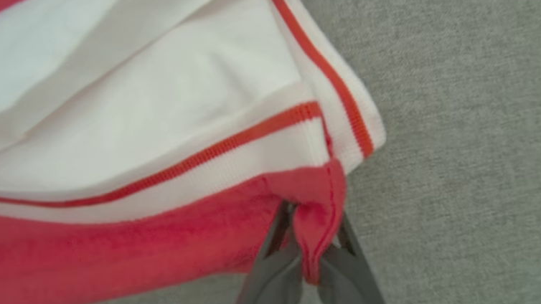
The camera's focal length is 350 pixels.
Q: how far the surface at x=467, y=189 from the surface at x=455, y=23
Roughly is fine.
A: 6 cm
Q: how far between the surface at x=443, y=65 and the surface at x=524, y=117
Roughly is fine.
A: 3 cm
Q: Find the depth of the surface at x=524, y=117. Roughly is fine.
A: 12 cm
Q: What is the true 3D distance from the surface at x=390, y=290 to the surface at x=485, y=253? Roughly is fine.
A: 3 cm
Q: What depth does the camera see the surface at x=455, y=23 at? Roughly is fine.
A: 13 cm
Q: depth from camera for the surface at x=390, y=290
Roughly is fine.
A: 11 cm
